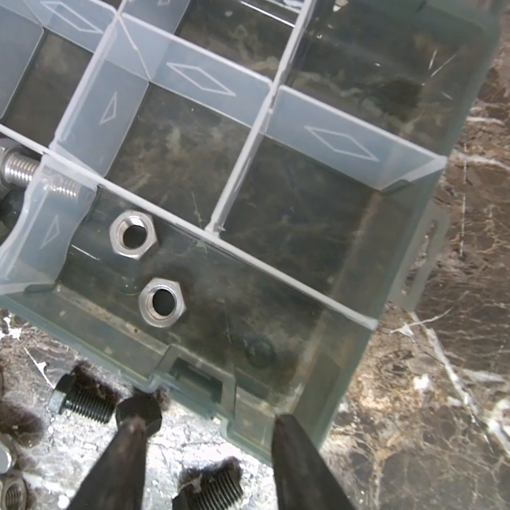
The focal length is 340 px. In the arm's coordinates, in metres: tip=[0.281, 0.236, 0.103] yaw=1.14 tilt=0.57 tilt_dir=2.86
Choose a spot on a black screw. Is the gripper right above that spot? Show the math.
Black screw: pixel (75, 397)
Going straight down, the gripper lands at: (223, 357)
Offset right in the picture ≈ -0.078 m
Offset up in the picture ≈ -0.018 m
Picture right, in the arm's axes = (cos(yaw), sin(yaw)) = (cos(1.14), sin(1.14)) = (0.418, 0.909)
Picture up, in the arm's axes = (-sin(yaw), cos(yaw)) = (-0.909, 0.418)
Move = offset right · picture right + offset up · picture up = -0.078 · (0.418, 0.909) + (-0.018) · (-0.909, 0.418) = (-0.016, -0.078) m
New position = tip + move = (0.281, 0.236) + (-0.016, -0.078) = (0.265, 0.158) m
Length of the move = √((-0.016)² + (-0.078)²) = 0.080 m
Lined up (within 0.02 m)? 0.080 ≥ 0.02, so no
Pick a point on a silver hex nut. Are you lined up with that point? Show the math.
Silver hex nut: pixel (131, 229)
Going straight down, the gripper lands at: (223, 357)
Offset right in the picture ≈ -0.050 m
Offset up in the picture ≈ 0.065 m
Picture right, in the arm's axes = (cos(yaw), sin(yaw)) = (cos(1.14), sin(1.14)) = (0.418, 0.909)
Picture up, in the arm's axes = (-sin(yaw), cos(yaw)) = (-0.909, 0.418)
Move = offset right · picture right + offset up · picture up = -0.050 · (0.418, 0.909) + 0.065 · (-0.909, 0.418) = (-0.080, -0.018) m
New position = tip + move = (0.281, 0.236) + (-0.080, -0.018) = (0.201, 0.218) m
Length of the move = √((-0.080)² + (-0.018)²) = 0.082 m
Lined up (within 0.02 m)? 0.082 ≥ 0.02, so no
